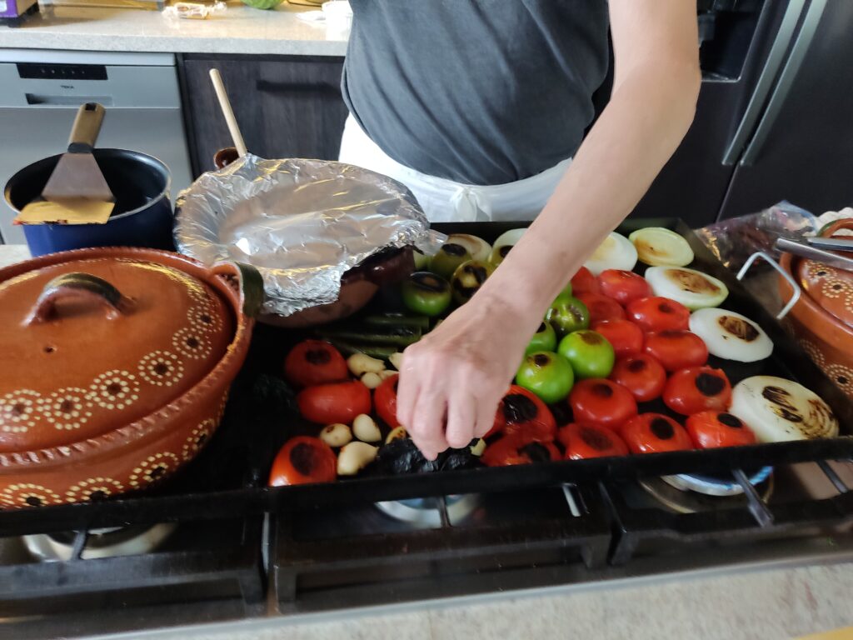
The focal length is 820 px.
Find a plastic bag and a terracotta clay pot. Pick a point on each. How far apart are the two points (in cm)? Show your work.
Plastic bag: pixel (756, 233), depth: about 102.8 cm
Terracotta clay pot: pixel (350, 280), depth: about 79.3 cm
Difference across the image: about 49.4 cm
Depth difference = 102.8 - 79.3 = 23.5 cm
Straight-line distance = sqrt(difference across the image^2 + depth difference^2) = sqrt(49.4^2 + 23.5^2) = 54.7 cm
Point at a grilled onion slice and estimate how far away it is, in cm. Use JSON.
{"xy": [782, 410], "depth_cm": 76.5}
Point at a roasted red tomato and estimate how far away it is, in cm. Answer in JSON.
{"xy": [519, 451], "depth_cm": 71.6}
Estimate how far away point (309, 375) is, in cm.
77.5
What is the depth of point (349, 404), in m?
0.755
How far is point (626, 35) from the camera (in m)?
0.733
